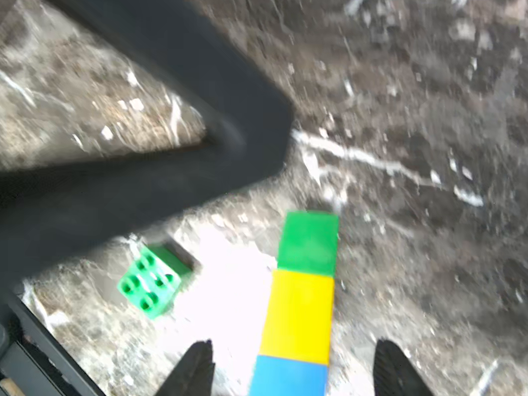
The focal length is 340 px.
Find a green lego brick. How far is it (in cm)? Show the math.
Position in the image: (310, 250)
Edge pixels: (281, 238), (337, 246)
Apparent span = √((337 − 281)² + (246 − 238)²) = 57 px
Actual span ≈ 3.1 cm
Depth = focal length × actual span / apparent span = 340 × 3.1 / 57 = 18.5 cm
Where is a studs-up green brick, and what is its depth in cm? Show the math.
Position in the image: (150, 284)
Edge pixels: (131, 264), (175, 295)
Apparent span = √((175 − 131)² + (295 − 264)²) = 54 px
Actual span ≈ 3.3 cm
Depth = focal length × actual span / apparent span = 340 × 3.3 / 54 = 20.8 cm
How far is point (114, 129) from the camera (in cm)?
25.5
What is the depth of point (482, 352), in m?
0.198
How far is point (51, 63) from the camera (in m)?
0.272
